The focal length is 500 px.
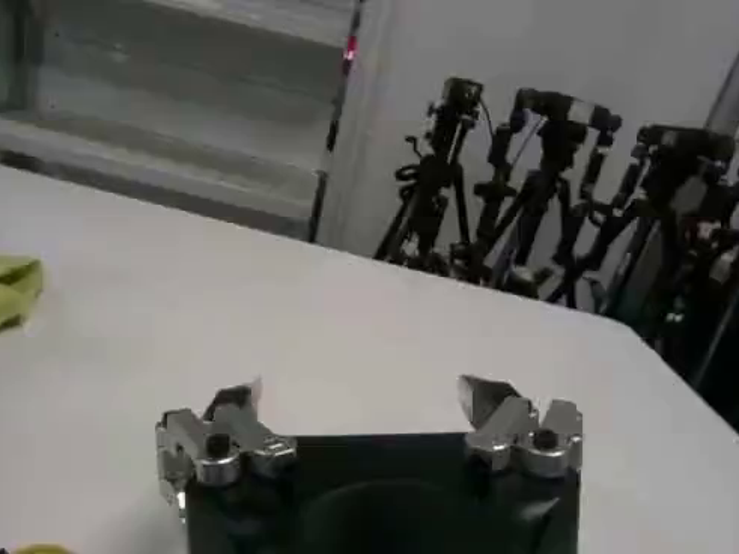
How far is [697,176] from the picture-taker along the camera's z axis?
3.812 feet

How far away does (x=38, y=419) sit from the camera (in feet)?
0.834

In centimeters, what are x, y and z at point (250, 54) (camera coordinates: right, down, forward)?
(-32.0, -59.3, 133.1)

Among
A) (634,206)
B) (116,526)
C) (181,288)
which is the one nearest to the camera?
(116,526)

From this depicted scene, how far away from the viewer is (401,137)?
5.002ft

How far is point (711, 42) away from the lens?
4.751 ft

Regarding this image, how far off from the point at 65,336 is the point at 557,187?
3.733 feet

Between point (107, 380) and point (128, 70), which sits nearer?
point (107, 380)

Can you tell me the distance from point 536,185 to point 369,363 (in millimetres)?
951

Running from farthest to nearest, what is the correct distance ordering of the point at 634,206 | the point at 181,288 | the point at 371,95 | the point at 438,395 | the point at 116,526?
1. the point at 371,95
2. the point at 634,206
3. the point at 181,288
4. the point at 438,395
5. the point at 116,526

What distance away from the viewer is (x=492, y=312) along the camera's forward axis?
57.1cm

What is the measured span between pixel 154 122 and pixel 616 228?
129.6 cm

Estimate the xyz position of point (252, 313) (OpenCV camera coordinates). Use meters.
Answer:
(-0.101, 0.032, 0.426)

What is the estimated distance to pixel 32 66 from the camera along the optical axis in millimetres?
1358

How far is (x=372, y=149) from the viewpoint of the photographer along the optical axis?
1.532m

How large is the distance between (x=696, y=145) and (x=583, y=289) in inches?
18.04

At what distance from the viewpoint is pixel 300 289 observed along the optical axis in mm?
500

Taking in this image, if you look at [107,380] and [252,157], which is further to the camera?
[252,157]

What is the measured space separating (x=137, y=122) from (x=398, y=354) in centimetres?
130.4

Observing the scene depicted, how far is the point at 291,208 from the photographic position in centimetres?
107.2

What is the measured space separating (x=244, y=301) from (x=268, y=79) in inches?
42.28

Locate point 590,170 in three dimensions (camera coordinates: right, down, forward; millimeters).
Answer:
(563, -270, 1290)

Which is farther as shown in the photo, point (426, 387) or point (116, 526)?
point (426, 387)
